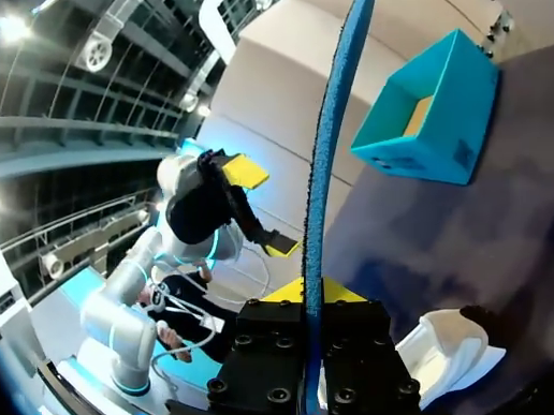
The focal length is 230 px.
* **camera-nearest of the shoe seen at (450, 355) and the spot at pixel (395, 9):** the shoe seen at (450, 355)
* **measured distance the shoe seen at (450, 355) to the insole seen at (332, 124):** 0.20 m
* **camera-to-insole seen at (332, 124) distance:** 0.07 m
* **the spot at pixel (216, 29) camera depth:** 4.00 m
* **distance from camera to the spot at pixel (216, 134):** 1.92 m
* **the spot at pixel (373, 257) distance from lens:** 0.50 m
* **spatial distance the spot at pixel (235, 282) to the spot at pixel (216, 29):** 5.35 m
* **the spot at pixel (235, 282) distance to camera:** 2.15 m
